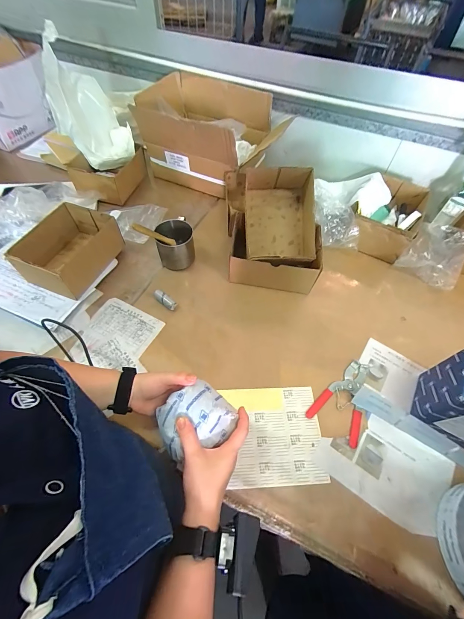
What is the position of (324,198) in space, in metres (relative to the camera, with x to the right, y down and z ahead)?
(0.234, -0.278, 0.694)

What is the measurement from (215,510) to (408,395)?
428 millimetres

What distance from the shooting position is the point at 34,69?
91.9 centimetres

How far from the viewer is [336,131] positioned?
784 millimetres

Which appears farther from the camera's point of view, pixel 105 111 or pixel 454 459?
pixel 105 111

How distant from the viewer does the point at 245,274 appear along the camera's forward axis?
674 millimetres

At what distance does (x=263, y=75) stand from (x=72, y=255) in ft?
2.348

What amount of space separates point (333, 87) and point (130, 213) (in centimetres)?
61.7

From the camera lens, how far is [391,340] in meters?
0.607

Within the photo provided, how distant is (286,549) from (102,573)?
1192 millimetres

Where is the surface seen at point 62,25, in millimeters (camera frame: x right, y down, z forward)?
(-510, -854, 830)

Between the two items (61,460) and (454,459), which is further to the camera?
(454,459)

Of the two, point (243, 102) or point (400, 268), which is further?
point (243, 102)

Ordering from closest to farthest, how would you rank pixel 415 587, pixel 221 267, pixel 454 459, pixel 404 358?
pixel 415 587 → pixel 454 459 → pixel 404 358 → pixel 221 267

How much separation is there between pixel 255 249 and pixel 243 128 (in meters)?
0.412

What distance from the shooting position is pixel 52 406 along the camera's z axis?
0.236 meters

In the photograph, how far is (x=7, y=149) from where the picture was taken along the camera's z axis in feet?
3.243

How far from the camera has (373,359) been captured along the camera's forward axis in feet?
1.911

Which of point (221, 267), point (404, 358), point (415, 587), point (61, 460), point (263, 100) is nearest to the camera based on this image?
point (61, 460)

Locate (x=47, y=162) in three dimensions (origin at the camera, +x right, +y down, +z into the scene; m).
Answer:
(-0.634, -0.506, 0.948)

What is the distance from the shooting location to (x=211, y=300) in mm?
637

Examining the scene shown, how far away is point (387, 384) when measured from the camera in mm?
555

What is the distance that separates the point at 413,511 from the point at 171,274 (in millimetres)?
644
